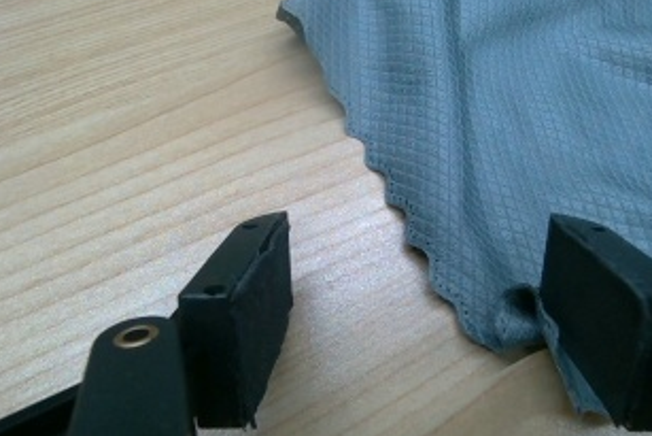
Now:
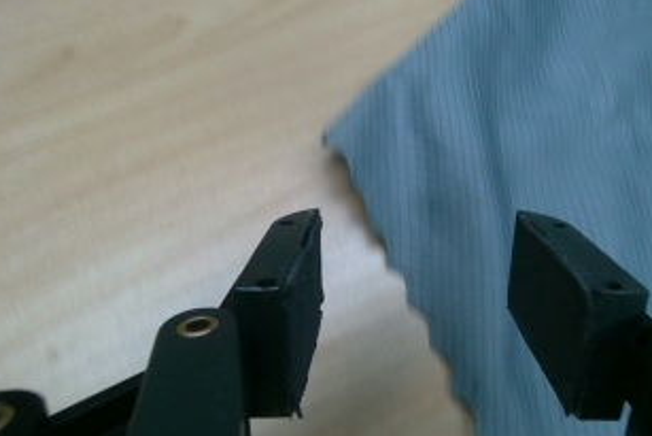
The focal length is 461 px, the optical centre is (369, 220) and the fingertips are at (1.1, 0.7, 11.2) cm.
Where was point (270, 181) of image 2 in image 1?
[226, 60]
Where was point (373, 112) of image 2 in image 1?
out of view
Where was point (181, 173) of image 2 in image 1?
[134, 57]
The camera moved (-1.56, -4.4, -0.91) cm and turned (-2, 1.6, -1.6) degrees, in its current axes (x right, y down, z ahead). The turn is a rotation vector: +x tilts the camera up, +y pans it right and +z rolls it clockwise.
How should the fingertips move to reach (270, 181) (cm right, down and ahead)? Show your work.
Same point in image 1: (226, 60)
Lens distortion: small
With the camera's turn undone = (226, 60) rotated by (2, -1.6, 1.6) degrees = (215, 36)
Disparity in y = 36 - 181 = -145 px
Pixels from centre = 36 - 220 = -184 px
Depth = (focal length × move down - pixels from centre × move ahead) / disparity = (461 × (-4.4) - (-184) × (-0.91)) / (-145) = (-2028.4 - 167.44) / (-145) = -2195.84 / (-145) = 15.1 cm
Right of the camera = (x - centre x) × depth / focal length = (270 - 369) × 15.1 / 461 = -3.2 cm
Down from the camera = (y - centre y) × depth / focal length = (181 - 220) × 15.1 / 461 = -1.3 cm
From the fingertips = (right, down, depth) - fingertips = (-3.2, -1.3, 15.1) - (1.1, 0.7, 11.2) = (-4.3, -2.0, 3.9) cm
Between the fingers? no
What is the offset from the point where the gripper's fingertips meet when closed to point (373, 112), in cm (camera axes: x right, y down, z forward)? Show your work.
Same point in image 1: out of view, so can't triangulate
Depth by eye ≈ 16.7 cm
Right of the camera = (x - centre x) × depth / focal length = (373 - 369) × 16.7 / 461 = 0.1 cm
Down from the camera = (y - centre y) × depth / focal length = (112 - 220) × 16.7 / 461 = -3.9 cm
From the fingertips = (right, down, depth) - fingertips = (0.1, -3.9, 16.7) - (1.1, 0.7, 11.2) = (-1.0, -4.6, 5.5) cm
Between the fingers? no
